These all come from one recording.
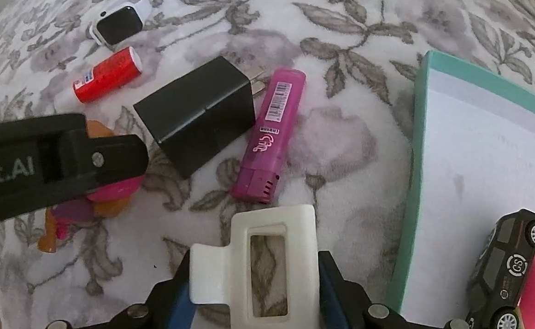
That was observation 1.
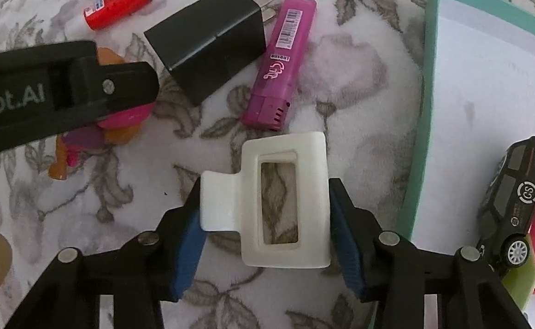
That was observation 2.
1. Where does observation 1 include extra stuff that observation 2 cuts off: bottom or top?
top
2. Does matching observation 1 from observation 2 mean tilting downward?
no
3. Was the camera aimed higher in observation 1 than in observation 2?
yes
